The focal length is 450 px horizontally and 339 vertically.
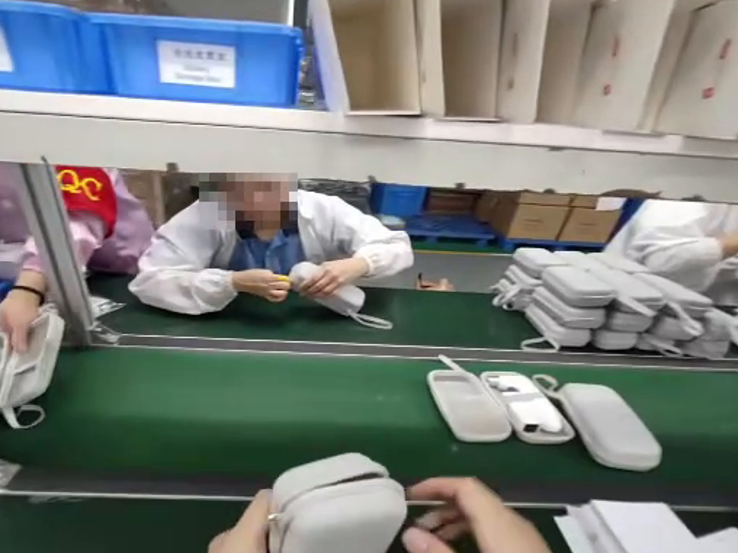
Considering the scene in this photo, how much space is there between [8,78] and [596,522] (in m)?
0.735

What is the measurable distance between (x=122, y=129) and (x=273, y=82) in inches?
4.34

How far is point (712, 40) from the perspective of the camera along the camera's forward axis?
313 mm

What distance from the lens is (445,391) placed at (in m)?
0.712

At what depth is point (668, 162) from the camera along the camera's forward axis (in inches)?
13.90

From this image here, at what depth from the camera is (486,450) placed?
2.041ft

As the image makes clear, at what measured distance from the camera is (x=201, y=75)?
30.9cm

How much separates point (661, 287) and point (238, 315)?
0.845 m

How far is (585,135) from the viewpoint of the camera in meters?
0.331

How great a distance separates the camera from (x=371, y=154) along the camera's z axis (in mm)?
320

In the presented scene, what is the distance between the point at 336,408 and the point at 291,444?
9.4 centimetres

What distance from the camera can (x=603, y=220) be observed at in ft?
12.718

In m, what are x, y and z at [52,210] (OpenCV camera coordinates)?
(-0.436, -0.120, 0.584)

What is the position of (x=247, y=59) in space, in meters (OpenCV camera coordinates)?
(-0.083, -0.192, 0.312)

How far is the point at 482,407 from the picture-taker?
678mm

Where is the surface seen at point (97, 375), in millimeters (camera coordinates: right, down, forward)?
(-452, 218, 687)
